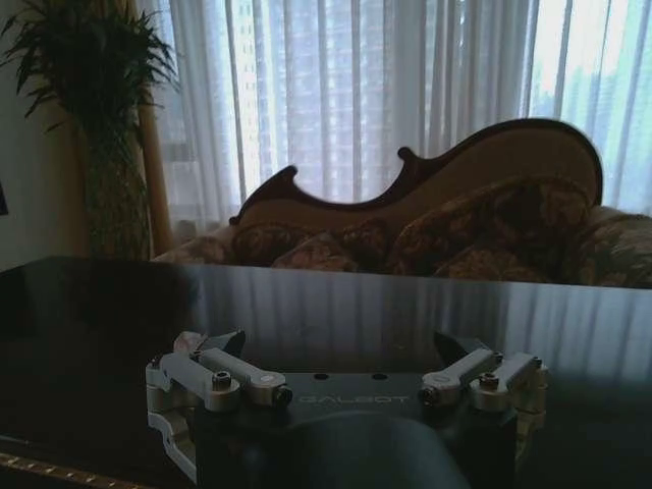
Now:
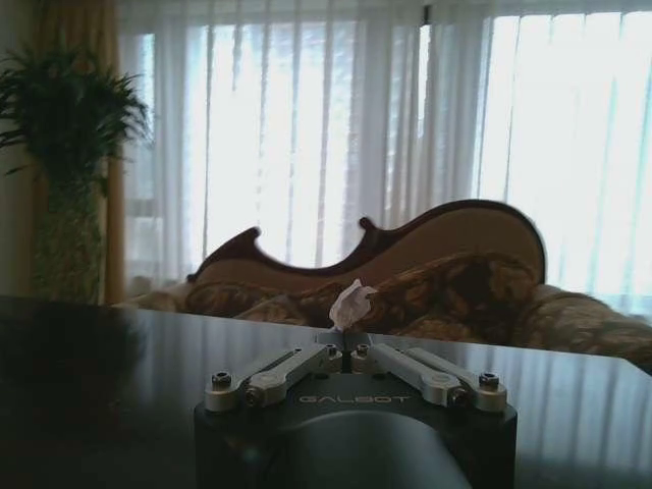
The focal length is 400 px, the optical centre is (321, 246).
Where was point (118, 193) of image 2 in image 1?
[153, 139]
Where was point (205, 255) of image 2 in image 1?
[245, 196]
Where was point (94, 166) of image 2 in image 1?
[126, 115]
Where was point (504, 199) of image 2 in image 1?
[555, 114]
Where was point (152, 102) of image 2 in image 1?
[173, 40]
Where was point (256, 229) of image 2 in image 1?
[293, 167]
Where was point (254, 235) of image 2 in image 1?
[292, 174]
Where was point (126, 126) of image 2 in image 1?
[152, 70]
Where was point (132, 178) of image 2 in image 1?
[164, 123]
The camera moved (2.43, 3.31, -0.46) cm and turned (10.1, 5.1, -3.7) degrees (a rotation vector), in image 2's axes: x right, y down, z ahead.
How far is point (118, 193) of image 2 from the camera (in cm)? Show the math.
Match in image 1: (153, 139)
Lens distortion: small
With the camera's turn undone = (153, 139) rotated by (-10.1, -5.1, 3.7) degrees = (121, 197)
Shift in y = 197 − 193 = 4 px, too small to triangulate
Estimated depth ≈ 261.4 cm
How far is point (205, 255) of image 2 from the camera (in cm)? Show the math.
Match in image 1: (245, 196)
Lens distortion: small
With the camera's turn undone = (245, 196) rotated by (-10.1, -5.1, 3.7) degrees = (209, 260)
Shift in y = 260 − 255 = 5 px, too small to triangulate
Estimated depth ≈ 260.7 cm
